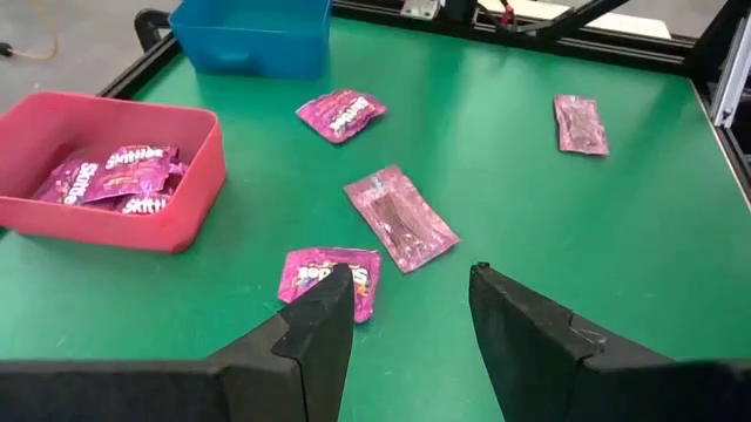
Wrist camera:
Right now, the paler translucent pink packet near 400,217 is 25.6 centimetres from the gripper tips.
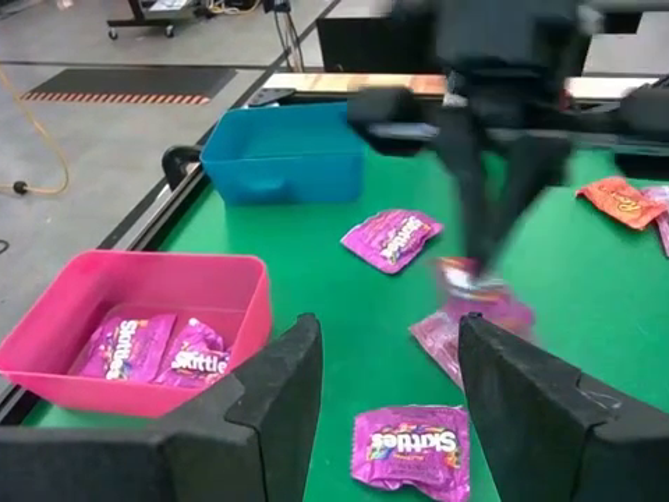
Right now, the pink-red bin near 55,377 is 29.7 centimetres from the gripper tips.
